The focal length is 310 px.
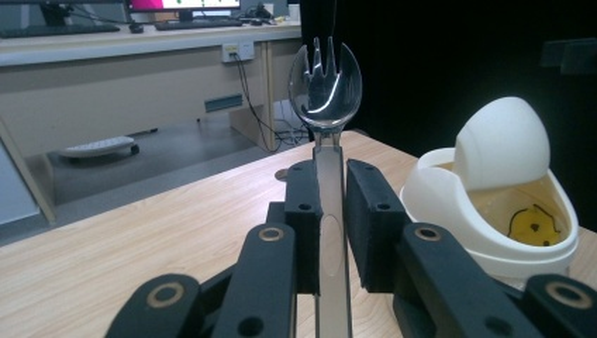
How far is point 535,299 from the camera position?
0.177 feet

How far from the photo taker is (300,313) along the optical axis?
1.067ft

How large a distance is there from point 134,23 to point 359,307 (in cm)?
161.8

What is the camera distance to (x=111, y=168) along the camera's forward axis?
1.725 meters

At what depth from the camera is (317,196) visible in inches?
3.26

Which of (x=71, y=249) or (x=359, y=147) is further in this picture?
(x=359, y=147)

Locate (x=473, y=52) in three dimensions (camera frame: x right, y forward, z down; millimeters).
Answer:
(567, 971, -371)

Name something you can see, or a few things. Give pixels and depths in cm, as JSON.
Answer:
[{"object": "spork", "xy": [324, 78], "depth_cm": 12.7}, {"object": "bin", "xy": [501, 190], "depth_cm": 22.8}]

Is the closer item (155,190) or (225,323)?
(225,323)

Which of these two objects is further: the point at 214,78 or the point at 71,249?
the point at 214,78

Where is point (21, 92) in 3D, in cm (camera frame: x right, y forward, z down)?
(-100.8, 110.8, -27.9)

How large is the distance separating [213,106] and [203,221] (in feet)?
3.948

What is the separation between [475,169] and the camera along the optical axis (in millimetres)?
225

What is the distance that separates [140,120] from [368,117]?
42.72 inches

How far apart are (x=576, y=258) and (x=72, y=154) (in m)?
2.119

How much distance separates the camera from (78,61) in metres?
1.160

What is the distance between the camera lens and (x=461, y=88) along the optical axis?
1.045m

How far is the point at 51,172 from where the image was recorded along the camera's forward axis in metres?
1.657
